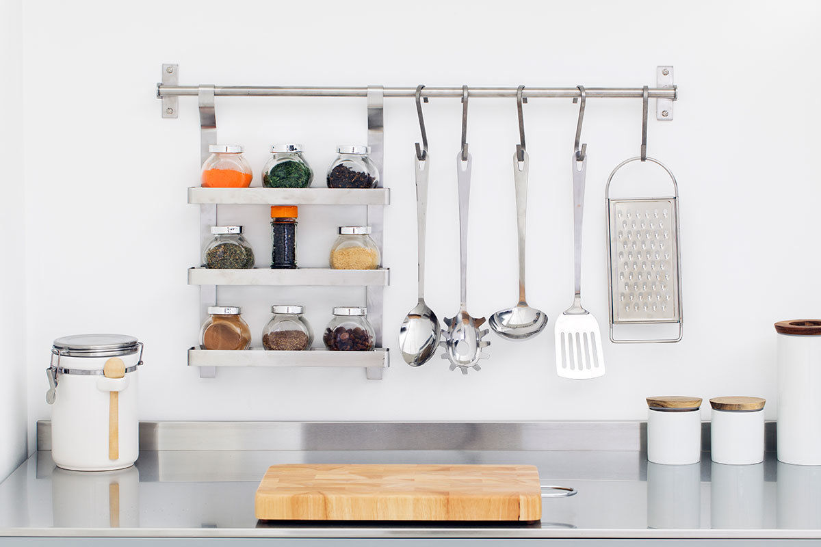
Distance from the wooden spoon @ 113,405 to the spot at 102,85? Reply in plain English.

Going straight from the spot at 102,85 to the wooden spoon @ 113,405 covers 0.47 m.

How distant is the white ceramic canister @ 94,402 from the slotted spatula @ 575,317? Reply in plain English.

Straight-line distance, the slotted spatula @ 575,317 to the white ceramic canister @ 94,402: 0.68 m.

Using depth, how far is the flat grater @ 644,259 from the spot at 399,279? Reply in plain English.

The estimated distance from the spot at 399,279 to the flat grater @ 644,259 is 0.35 m.

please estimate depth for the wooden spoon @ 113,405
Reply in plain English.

As far as I can tell, the wooden spoon @ 113,405 is 1.66 m from the camera.

